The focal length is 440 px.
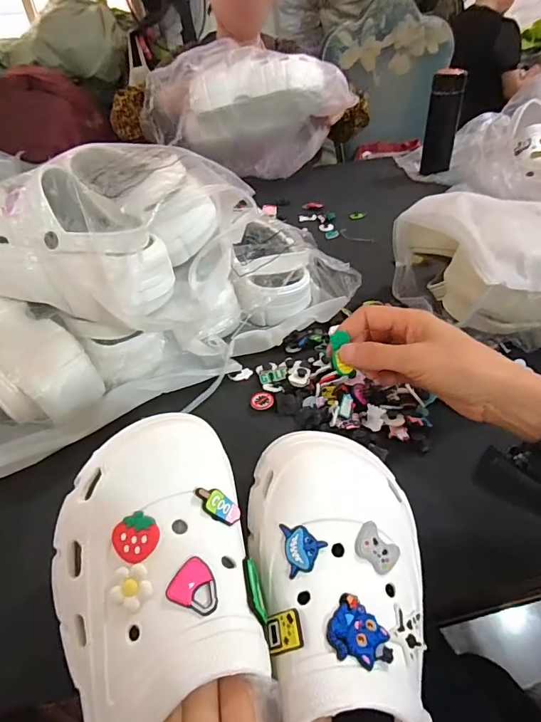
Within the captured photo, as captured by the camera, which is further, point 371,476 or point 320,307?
point 320,307

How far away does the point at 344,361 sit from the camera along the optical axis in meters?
0.339

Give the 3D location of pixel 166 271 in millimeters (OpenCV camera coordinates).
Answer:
(-111, -95, 469)

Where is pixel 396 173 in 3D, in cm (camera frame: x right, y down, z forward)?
(28.9, -42.9, 101.2)

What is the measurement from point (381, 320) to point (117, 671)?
0.278 m

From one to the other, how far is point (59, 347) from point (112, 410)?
8.5 cm

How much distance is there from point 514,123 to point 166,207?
0.711m

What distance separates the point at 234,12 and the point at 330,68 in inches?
14.48

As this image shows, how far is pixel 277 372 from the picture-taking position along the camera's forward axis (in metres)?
0.508

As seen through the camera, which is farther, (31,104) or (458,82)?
(31,104)

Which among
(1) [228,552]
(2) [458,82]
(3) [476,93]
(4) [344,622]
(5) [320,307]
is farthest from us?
(3) [476,93]

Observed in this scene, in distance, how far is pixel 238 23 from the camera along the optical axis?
1012 mm

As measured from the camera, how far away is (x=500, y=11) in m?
1.869

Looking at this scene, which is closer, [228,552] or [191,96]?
[228,552]

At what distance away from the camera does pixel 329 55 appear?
138.8 centimetres

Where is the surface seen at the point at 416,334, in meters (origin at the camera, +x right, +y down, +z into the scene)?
(0.108, -0.020, 0.327)

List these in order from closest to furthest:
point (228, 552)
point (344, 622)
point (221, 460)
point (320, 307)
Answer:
1. point (344, 622)
2. point (228, 552)
3. point (221, 460)
4. point (320, 307)

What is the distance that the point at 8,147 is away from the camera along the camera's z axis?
2129mm

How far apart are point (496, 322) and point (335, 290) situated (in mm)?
199

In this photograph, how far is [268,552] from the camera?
0.264 meters

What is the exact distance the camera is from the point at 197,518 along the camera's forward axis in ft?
0.847

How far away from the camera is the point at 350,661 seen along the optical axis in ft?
0.728

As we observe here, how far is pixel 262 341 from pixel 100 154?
27.7 centimetres
